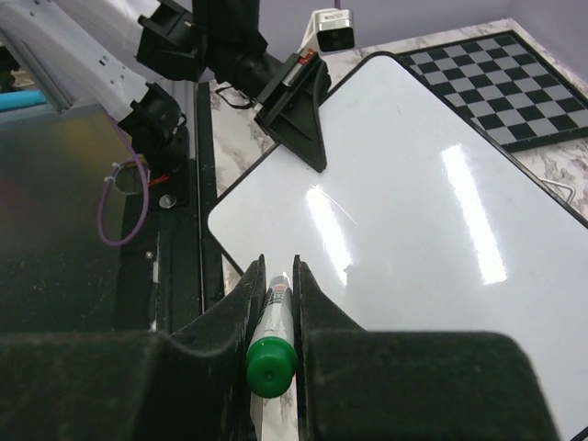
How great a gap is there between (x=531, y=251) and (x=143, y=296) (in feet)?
1.579

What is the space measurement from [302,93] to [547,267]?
1.000 ft

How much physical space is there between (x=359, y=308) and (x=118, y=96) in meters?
0.436

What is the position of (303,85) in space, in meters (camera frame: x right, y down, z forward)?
(0.008, -0.152, 0.402)

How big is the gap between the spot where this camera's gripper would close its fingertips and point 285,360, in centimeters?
7.2

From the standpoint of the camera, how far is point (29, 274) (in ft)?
1.831

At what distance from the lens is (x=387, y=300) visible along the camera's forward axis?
36.0 cm

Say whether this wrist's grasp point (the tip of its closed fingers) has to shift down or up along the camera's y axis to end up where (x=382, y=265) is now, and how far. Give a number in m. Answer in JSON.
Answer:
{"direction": "down", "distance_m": 0.024}

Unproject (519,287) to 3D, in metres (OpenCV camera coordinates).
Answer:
(0.210, 0.061, 0.337)

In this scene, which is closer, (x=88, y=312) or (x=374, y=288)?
(x=374, y=288)

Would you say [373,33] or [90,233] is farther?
[373,33]

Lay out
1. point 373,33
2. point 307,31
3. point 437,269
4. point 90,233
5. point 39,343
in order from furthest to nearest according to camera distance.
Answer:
point 373,33
point 90,233
point 307,31
point 437,269
point 39,343

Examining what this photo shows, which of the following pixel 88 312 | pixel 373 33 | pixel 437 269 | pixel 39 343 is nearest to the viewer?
pixel 39 343

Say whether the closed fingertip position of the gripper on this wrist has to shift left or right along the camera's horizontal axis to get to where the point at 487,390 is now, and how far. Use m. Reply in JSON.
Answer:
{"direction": "right", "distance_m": 0.023}

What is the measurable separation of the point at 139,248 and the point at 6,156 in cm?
42.1

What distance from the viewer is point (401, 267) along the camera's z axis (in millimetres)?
365

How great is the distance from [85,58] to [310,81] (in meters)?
0.312

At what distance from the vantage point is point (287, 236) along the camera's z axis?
1.304 ft

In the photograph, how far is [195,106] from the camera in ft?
2.501

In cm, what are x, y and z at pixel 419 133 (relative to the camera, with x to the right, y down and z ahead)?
(13.2, -9.5, 38.5)

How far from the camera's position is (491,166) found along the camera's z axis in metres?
0.364

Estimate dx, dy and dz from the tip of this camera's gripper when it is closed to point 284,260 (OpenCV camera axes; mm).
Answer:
(-7, 22, 245)

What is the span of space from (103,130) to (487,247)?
0.739 meters

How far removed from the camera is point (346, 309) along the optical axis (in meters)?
0.369

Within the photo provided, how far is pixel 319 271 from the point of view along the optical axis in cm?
38.2

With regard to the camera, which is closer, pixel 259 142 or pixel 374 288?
pixel 374 288

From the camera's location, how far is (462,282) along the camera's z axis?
349 millimetres
